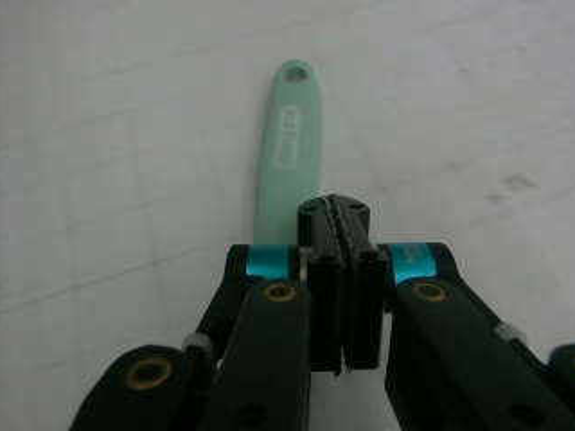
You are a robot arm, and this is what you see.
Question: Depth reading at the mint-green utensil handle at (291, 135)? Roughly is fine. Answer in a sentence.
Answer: From the look of it, the mint-green utensil handle at (291, 135) is 13 cm from the camera.

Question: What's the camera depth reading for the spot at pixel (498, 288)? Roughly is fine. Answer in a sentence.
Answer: Measured from the camera, the spot at pixel (498, 288) is 11 cm away.

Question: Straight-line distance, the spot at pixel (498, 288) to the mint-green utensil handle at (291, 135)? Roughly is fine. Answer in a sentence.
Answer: Measured point to point, the spot at pixel (498, 288) and the mint-green utensil handle at (291, 135) are 8 cm apart.

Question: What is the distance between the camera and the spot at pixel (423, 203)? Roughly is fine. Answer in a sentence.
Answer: The z-distance from the camera to the spot at pixel (423, 203) is 12 cm.

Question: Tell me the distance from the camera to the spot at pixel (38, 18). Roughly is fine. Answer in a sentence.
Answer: From the look of it, the spot at pixel (38, 18) is 16 cm from the camera.

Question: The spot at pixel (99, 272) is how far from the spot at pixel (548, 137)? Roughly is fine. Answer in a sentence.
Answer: The estimated distance from the spot at pixel (99, 272) to the spot at pixel (548, 137) is 15 cm.

